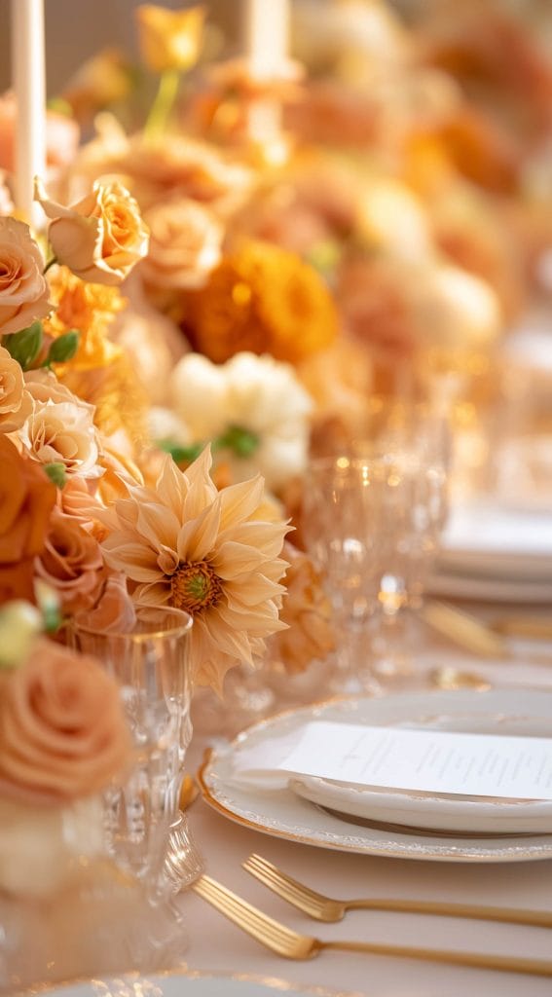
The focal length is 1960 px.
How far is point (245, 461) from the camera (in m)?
1.43
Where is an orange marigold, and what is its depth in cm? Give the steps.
Location: (262, 306)
Endpoints: (188, 308), (332, 304)
Apparent size = sqrt((332 - 188)**2 + (308 - 304)**2) = 144 px
Real size ~ 11.0 cm
Depth = focal length * real size / apparent size = 1960 * 11.0 / 144 = 149.7 cm
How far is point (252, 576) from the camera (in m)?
1.02
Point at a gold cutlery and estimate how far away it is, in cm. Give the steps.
Location: (464, 630)
Endpoints: (423, 607), (551, 659)
Apparent size = sqrt((551 - 423)**2 + (659 - 607)**2) = 138 px
Real size ~ 9.9 cm
Depth = focal length * real size / apparent size = 1960 * 9.9 / 138 = 140.6 cm
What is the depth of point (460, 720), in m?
1.14
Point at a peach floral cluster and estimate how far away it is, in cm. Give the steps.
Location: (203, 561)
Endpoints: (158, 479), (259, 656)
Apparent size = sqrt((259 - 158)**2 + (656 - 479)**2) = 204 px
Real size ~ 10.7 cm
Depth = focal length * real size / apparent size = 1960 * 10.7 / 204 = 102.8 cm
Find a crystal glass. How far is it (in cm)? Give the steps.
Location: (157, 745)
Endpoints: (142, 606), (159, 899)
Apparent size = sqrt((159 - 142)**2 + (899 - 606)**2) = 293 px
Real size ~ 14.0 cm
Depth = focal length * real size / apparent size = 1960 * 14.0 / 293 = 93.7 cm
